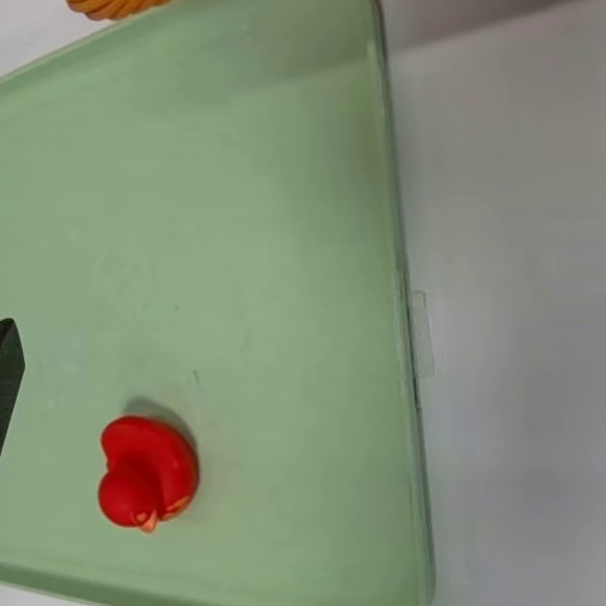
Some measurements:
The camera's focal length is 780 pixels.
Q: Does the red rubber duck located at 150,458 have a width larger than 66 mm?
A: No.
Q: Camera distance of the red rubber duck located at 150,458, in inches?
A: 13.4 in.
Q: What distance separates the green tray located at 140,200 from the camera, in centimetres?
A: 35.2 cm.
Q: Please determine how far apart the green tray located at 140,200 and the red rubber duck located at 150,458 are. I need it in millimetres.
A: 116 mm.
